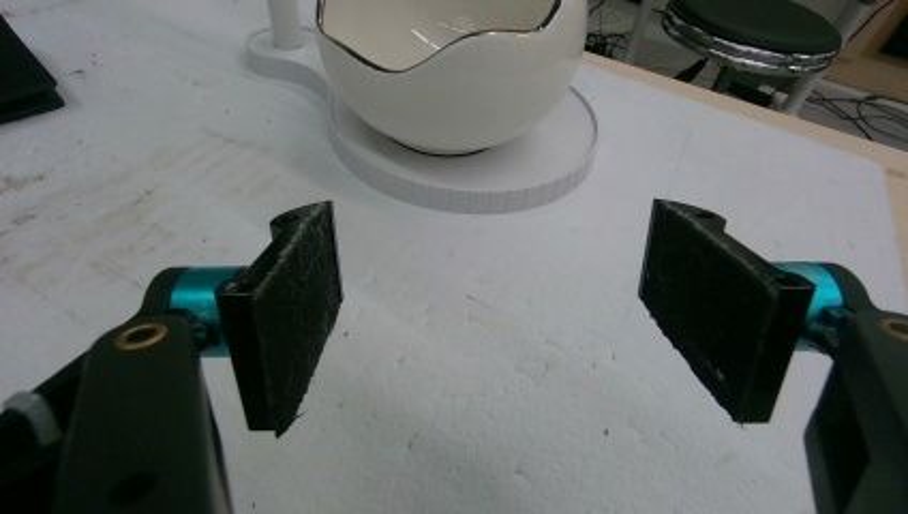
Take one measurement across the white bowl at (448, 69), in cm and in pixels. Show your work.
Physical span ~ 11.5 cm
Edges: (328, 77), (570, 77)
Span in the image = 570 - 328 = 242 px
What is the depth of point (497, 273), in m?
0.22
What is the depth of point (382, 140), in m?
0.26
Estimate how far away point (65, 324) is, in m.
0.18
